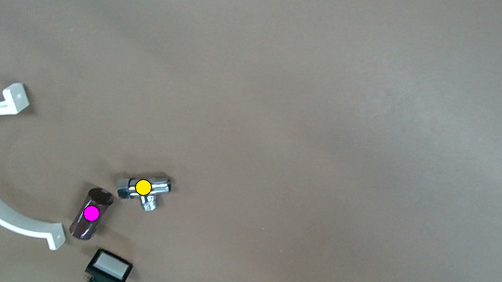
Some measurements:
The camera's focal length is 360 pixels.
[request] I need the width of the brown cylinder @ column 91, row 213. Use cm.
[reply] around 2.5 cm
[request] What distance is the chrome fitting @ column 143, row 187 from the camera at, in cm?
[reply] around 40.7 cm
